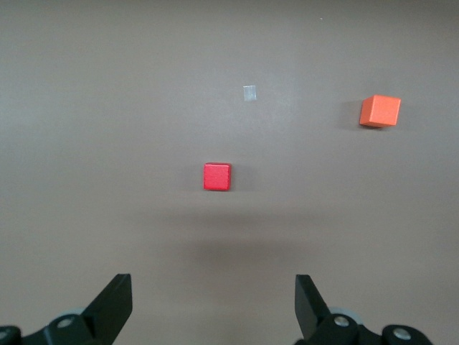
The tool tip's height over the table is 41.3 centimeters.
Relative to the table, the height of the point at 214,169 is 4.7 centimeters.
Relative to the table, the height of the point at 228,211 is 0.0 centimeters.
